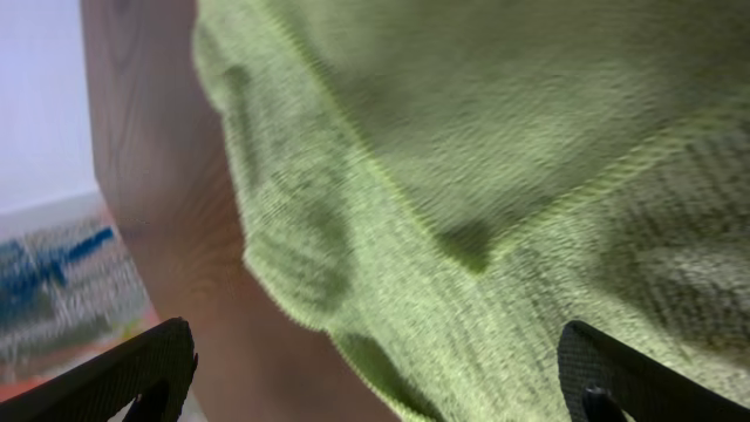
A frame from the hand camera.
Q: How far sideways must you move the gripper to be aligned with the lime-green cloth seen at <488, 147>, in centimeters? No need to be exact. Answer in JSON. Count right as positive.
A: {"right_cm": 3}
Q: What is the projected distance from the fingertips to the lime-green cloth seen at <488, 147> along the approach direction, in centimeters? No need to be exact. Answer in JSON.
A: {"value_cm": 4}
